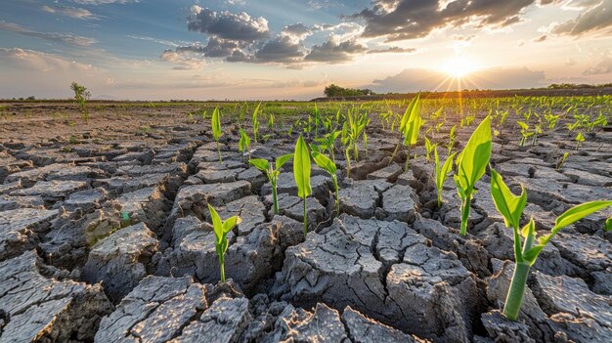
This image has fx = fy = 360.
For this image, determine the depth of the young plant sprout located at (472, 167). The depth is 0.537 metres.
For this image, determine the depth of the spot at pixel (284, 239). The depth is 0.700 metres.
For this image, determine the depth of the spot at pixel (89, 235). The depth is 0.703 metres.
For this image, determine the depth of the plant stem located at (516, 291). The depth is 0.447 metres.
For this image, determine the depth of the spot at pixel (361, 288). The depth is 0.551 metres.
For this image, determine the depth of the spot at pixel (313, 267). The depth is 0.591 metres.
